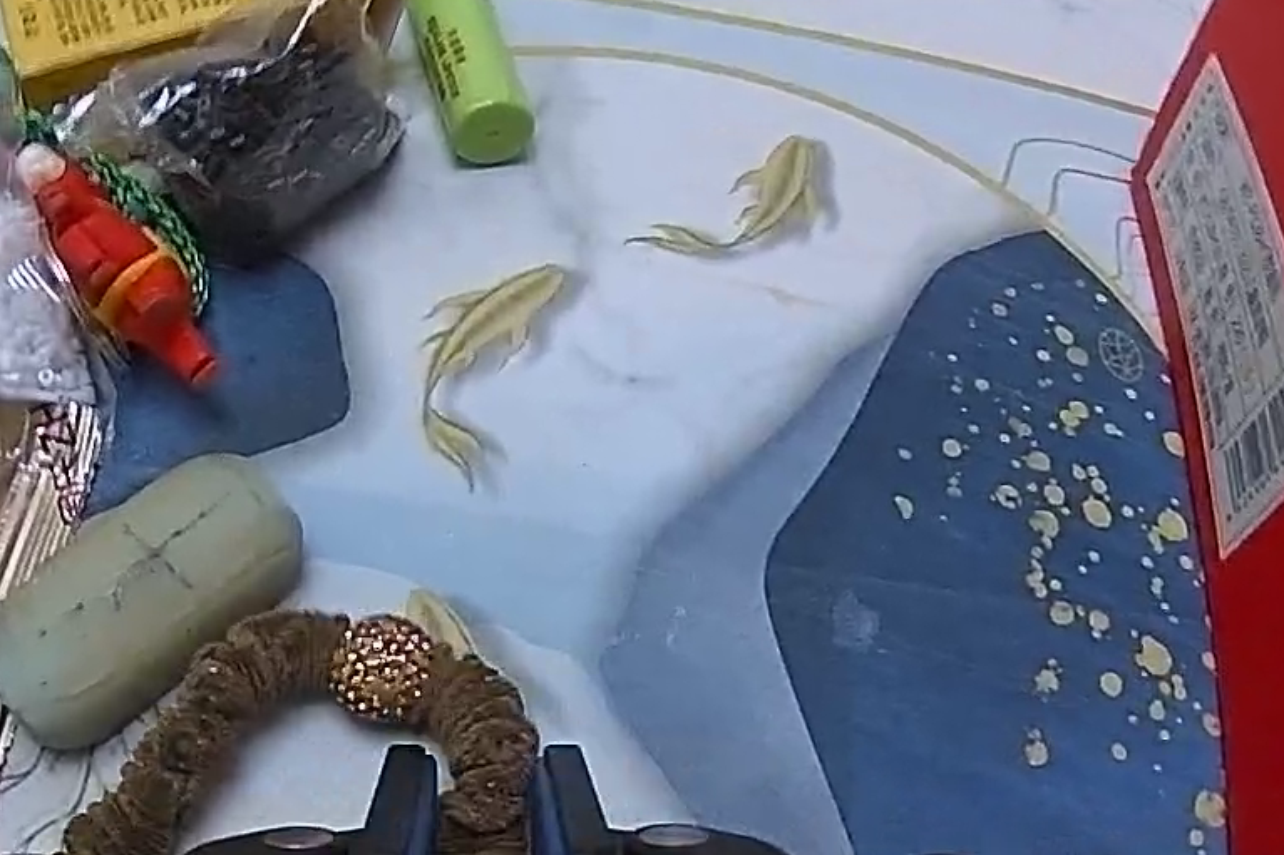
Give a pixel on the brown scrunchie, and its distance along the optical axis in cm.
column 310, row 701, 18.0 cm

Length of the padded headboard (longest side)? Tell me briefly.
There isn't a padded headboard in this view.

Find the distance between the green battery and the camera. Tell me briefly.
24.6 cm from the camera.

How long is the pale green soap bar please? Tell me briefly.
I'd guess 5.1 cm.

